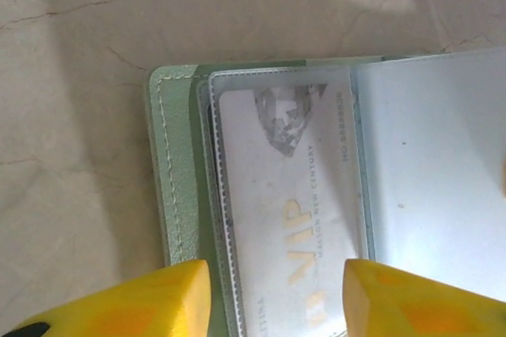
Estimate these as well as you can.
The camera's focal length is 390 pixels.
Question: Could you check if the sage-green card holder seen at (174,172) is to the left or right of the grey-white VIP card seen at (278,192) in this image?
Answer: left

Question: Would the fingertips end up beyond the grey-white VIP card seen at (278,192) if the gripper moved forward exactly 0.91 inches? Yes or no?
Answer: No.

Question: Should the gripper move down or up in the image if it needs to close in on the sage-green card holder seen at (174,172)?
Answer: up

